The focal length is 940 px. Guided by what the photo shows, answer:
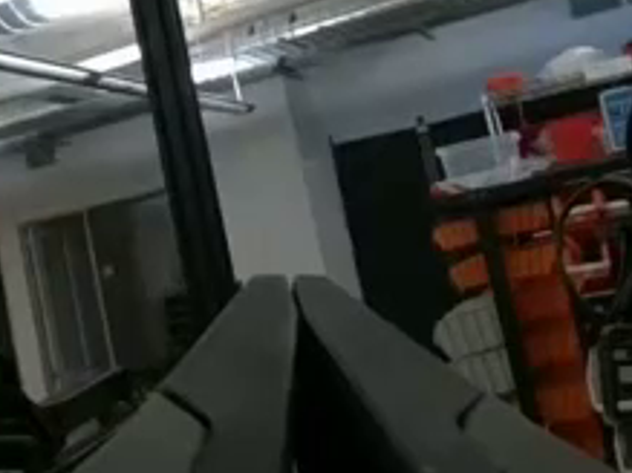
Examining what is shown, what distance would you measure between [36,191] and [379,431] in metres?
4.74

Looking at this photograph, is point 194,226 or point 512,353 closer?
point 194,226

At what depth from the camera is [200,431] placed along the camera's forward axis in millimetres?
69

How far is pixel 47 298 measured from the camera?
453.5 centimetres

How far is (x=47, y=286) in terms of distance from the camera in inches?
178.93

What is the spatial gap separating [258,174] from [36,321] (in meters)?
1.32

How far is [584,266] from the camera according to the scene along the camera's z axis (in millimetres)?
2457

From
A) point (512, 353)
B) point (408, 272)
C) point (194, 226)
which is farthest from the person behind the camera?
point (408, 272)

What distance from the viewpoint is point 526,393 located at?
2.69m

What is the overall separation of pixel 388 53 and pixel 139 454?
470.4 centimetres

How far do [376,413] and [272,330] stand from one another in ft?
0.06

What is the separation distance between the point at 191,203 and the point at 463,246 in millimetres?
2178

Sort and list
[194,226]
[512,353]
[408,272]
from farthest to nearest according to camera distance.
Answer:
[408,272] > [512,353] > [194,226]

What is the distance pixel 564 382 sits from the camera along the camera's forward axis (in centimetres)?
261.0

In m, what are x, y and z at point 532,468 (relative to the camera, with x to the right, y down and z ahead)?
(0.014, 0.015, 0.066)

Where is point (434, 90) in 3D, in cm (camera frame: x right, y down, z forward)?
(56.2, -71.4, 463.3)

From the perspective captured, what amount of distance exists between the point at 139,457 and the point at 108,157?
15.465ft

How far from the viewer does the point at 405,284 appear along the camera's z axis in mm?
4532

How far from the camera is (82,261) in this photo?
4.58 meters

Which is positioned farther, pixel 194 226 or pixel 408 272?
pixel 408 272

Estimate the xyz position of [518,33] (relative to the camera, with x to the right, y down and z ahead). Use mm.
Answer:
(964, -990, 4627)

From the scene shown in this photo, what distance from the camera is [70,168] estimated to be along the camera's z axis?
462.0 centimetres
